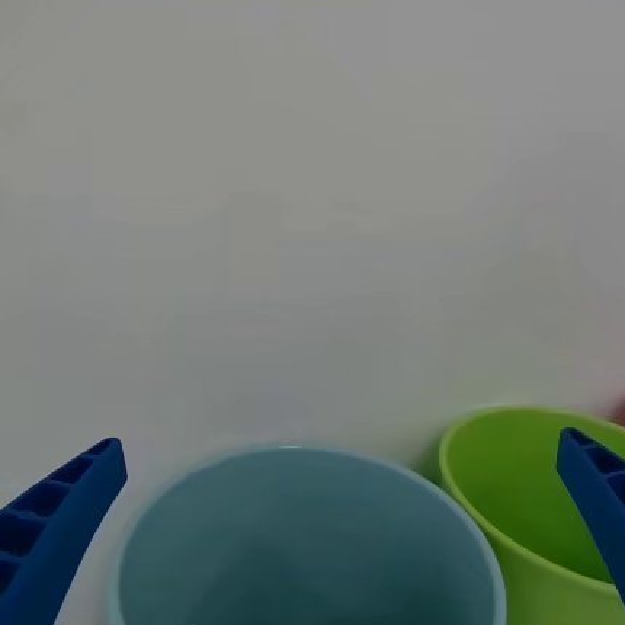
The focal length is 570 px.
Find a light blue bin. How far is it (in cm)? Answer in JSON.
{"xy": [381, 595], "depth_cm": 31.8}
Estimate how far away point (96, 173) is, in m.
0.247
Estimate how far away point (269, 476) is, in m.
0.314
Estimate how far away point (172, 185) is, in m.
0.261
